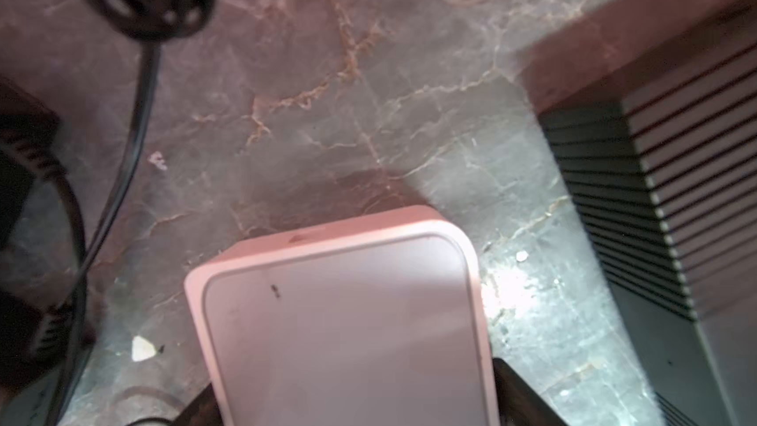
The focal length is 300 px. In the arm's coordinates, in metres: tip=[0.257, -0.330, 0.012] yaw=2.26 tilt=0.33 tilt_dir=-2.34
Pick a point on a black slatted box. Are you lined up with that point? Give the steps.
Black slatted box: at (699, 175)
Going straight down, the gripper lands at: (362, 371)
Error right in the picture ≈ 0.069 m
Error up in the picture ≈ 0.061 m
Picture right, in the arm's axes = (cos(yaw), sin(yaw)) = (cos(2.26), sin(2.26)) = (-0.636, 0.772)
Picture up, in the arm's axes = (-sin(yaw), cos(yaw)) = (-0.772, -0.636)
Move = error right * picture right + error up * picture up = 0.069 * (-0.636, 0.772) + 0.061 * (-0.772, -0.636) = (-0.091, 0.014) m
Target = tip + move = (0.257, -0.330) + (-0.091, 0.014) = (0.166, -0.316) m
Distance to move = sqrt((-0.091)^2 + 0.014^2) = 0.092 m
Lined up (within 0.02 m)? 0.092 >= 0.02, so no
